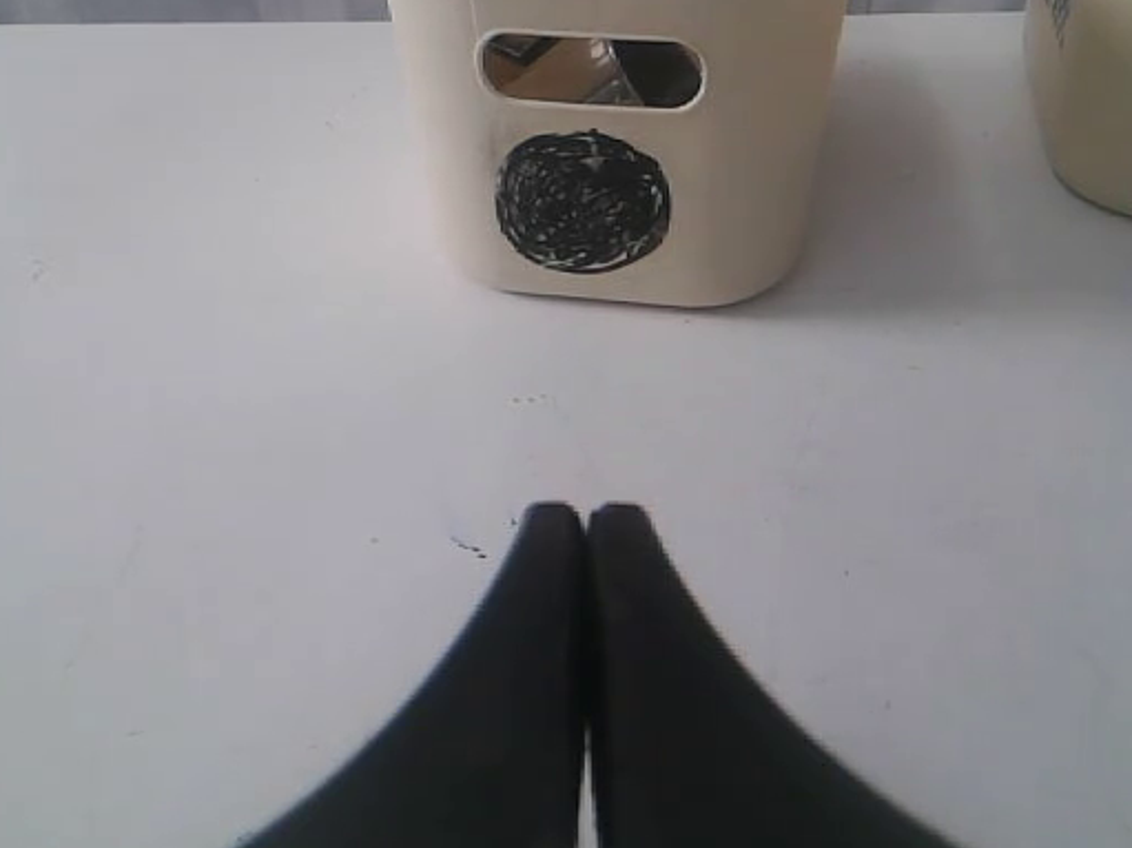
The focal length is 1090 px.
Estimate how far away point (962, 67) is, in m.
0.634
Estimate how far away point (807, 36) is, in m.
0.370
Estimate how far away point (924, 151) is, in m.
0.550
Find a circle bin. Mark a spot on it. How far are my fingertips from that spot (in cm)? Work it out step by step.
Where the fingertips would meet: pixel (585, 582), depth ~ 12.0 cm
Circle bin: pixel (678, 207), depth ~ 40.2 cm
Ahead = object depth - fingertip depth = 40.2 - 12.0 = 28.2 cm
Right of the fingertips ~ 3.9 cm
Down from the fingertips ~ -6.3 cm
Total distance = sqrt(ahead**2 + right**2 + down**2) = sqrt(28.2**2 + 3.9**2 + (-6.3)**2) = 29.2 cm
